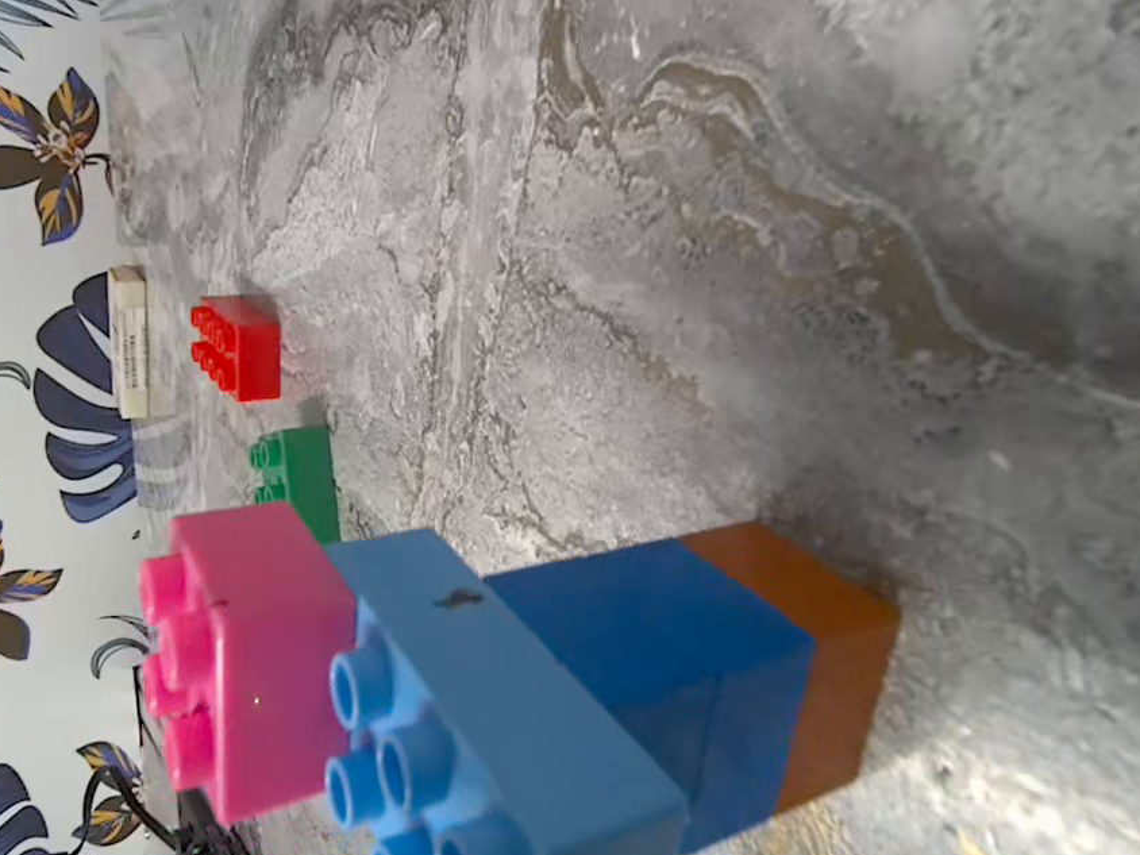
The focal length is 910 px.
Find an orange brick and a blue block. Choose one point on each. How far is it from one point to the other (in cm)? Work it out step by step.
Orange brick: pixel (851, 626), depth ≈ 13.7 cm
Blue block: pixel (519, 805), depth ≈ 9.4 cm
Gap across the image ≈ 5.2 cm
Depth gap = 13.7 − 9.4 = 4.3 cm
Straight-line distance = √(gap across the image² + depth gap²) = √(5.2² + 4.3²) = 6.7 cm
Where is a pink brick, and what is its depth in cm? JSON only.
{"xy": [249, 597], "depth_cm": 12.4}
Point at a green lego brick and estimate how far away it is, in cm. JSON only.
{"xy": [293, 457], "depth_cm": 33.8}
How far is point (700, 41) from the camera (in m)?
0.169
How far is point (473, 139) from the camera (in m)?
0.240
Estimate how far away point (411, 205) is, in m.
0.272
